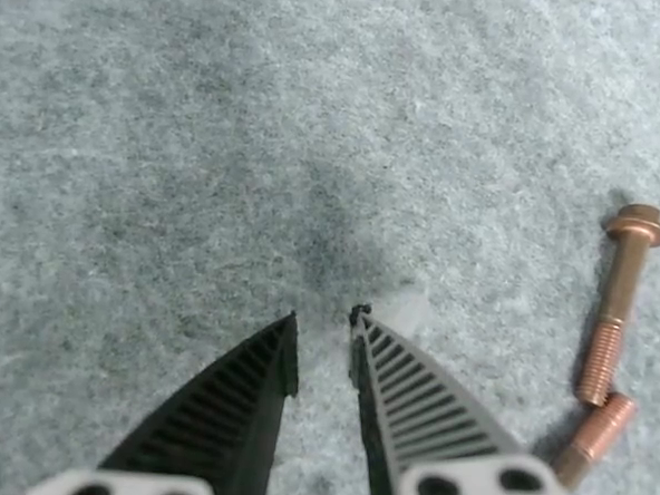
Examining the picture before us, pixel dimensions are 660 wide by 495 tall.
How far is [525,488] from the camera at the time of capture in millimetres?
73

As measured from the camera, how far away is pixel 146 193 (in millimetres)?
148

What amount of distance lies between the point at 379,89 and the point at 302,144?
3.6 centimetres

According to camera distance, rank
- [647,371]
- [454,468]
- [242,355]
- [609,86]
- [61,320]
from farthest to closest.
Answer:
[609,86], [647,371], [61,320], [242,355], [454,468]

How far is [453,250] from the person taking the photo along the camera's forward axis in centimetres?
16.7

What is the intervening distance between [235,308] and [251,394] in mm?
50

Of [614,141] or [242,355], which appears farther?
[614,141]

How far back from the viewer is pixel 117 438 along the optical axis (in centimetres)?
13.0

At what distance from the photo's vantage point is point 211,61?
16.4 cm

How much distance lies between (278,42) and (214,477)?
0.141 meters

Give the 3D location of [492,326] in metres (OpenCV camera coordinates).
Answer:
(0.053, 0.026, 0.164)

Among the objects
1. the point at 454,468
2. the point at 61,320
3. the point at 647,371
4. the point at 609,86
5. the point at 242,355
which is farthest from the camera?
the point at 609,86

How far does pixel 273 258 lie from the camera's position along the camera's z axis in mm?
152

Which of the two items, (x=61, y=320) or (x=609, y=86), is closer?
(x=61, y=320)

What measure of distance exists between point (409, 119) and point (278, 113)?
0.046m

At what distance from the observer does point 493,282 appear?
6.61 inches

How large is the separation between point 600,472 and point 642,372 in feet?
0.125

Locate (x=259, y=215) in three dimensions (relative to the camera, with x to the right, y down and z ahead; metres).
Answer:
(-0.022, -0.010, 0.155)

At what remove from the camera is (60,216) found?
14.1cm

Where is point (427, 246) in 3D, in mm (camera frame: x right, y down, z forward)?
(32, 0, 166)

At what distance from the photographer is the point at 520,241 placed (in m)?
0.174

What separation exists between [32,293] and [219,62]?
8.9cm

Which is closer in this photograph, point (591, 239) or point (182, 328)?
point (182, 328)
